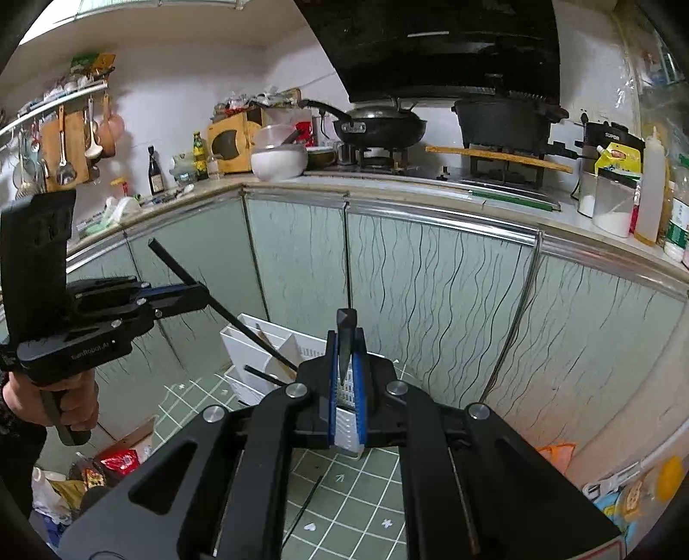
The green tiled table located at (370, 495) — depth? Use millimetres. Format: JSON
Answer:
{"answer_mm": 295}
Say which is more distant from the camera: point (389, 251) or point (301, 84). Format: JSON
Answer:
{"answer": "point (301, 84)"}
Has point (524, 152) got more than 1200 mm of space between it and the camera? Format: JSON
Answer:
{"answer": false}
